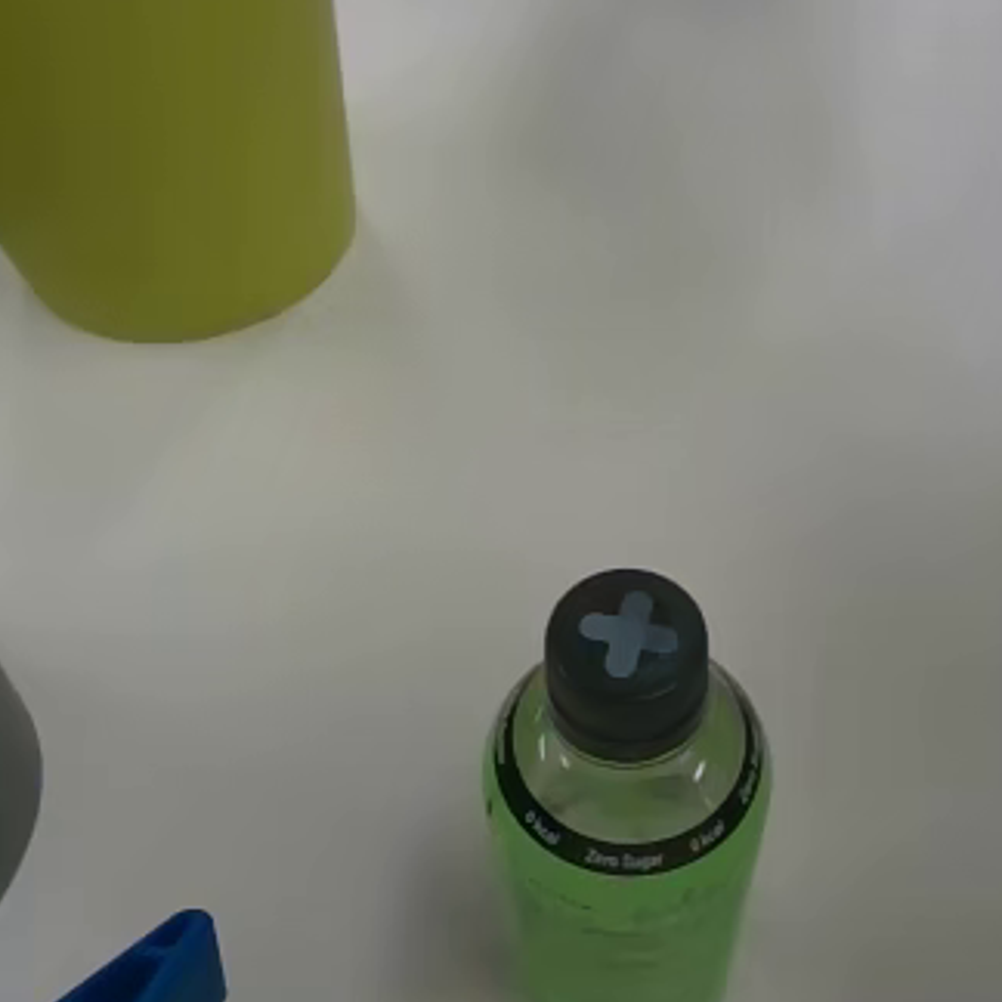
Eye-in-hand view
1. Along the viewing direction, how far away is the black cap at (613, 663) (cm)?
around 21.7 centimetres
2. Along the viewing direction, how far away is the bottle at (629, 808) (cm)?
around 23.8 centimetres
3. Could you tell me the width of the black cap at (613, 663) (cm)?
around 2.9 centimetres
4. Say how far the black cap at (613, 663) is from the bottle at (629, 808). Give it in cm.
around 3.6 centimetres
